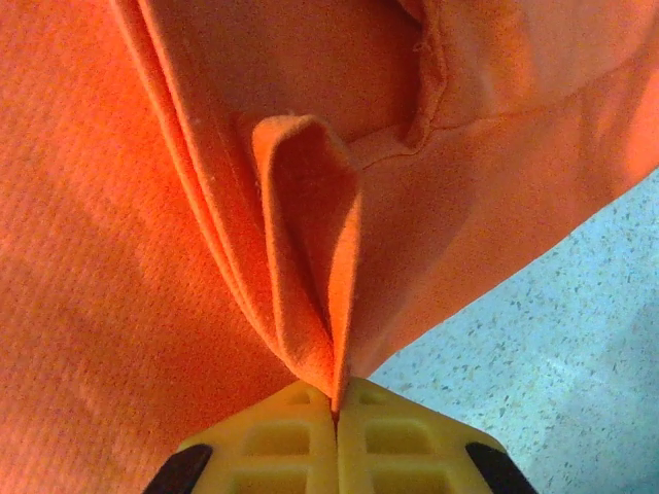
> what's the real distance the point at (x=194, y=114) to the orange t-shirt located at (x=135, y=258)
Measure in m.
0.037
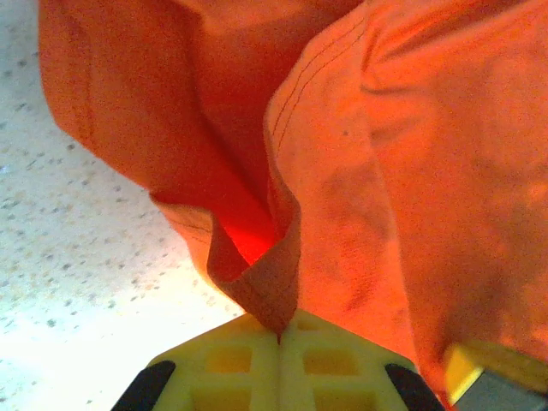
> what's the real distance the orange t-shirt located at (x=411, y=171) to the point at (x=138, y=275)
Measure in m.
0.196
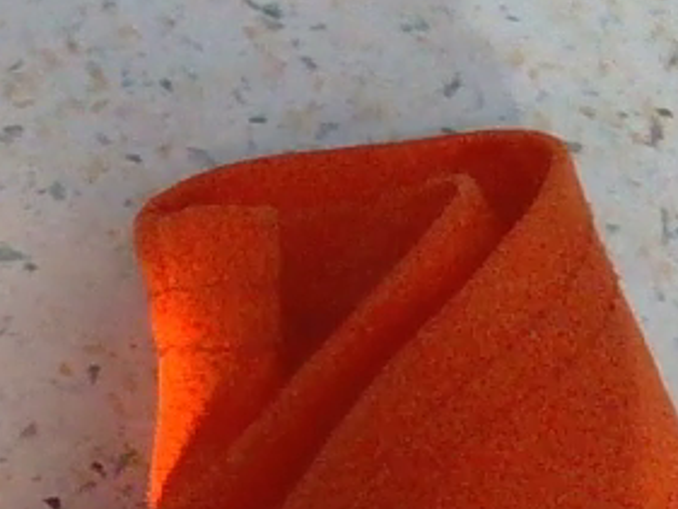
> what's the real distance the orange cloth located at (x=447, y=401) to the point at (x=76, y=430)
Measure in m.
0.044
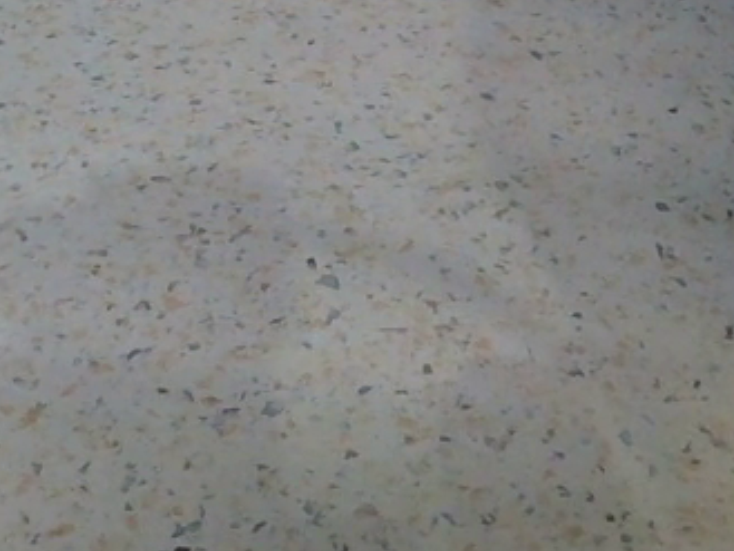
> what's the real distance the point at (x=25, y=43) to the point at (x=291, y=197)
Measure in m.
0.102
